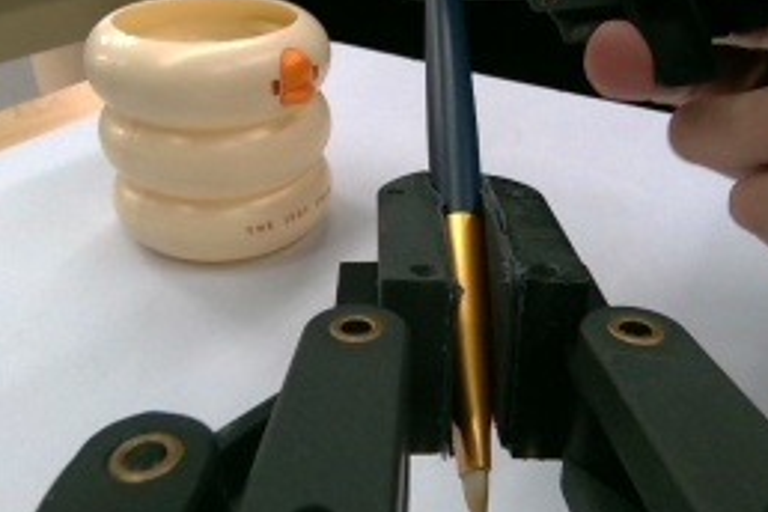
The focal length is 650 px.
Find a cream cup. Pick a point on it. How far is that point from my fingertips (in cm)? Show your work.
Where the fingertips would meet: pixel (447, 231), depth ~ 11.2 cm
Cream cup: pixel (209, 123), depth ~ 25.2 cm
Forward = object depth - fingertip depth = 25.2 - 11.2 = 14.0 cm
Right of the fingertips ~ -8.0 cm
Down from the fingertips ~ -4.0 cm
Straight-line distance = sqrt(forward**2 + right**2 + down**2) = sqrt(14.0**2 + (-8.0)**2 + (-4.0)**2) = 16.6 cm
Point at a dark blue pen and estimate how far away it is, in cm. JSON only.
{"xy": [450, 132], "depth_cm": 11.2}
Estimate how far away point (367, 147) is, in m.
0.395
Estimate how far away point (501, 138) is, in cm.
40.9
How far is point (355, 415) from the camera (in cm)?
6.2
